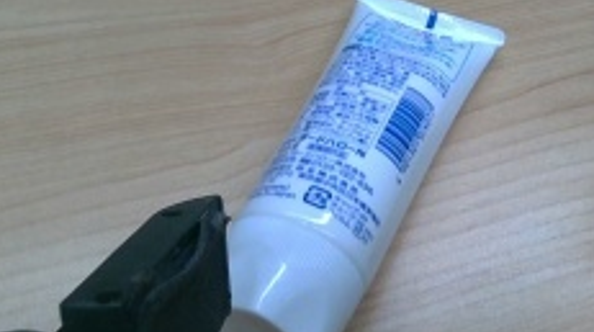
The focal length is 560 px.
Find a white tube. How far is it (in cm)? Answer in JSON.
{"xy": [317, 220], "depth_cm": 13.7}
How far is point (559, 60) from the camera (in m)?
0.23
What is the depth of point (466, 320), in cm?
16.6
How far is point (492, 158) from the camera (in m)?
0.20
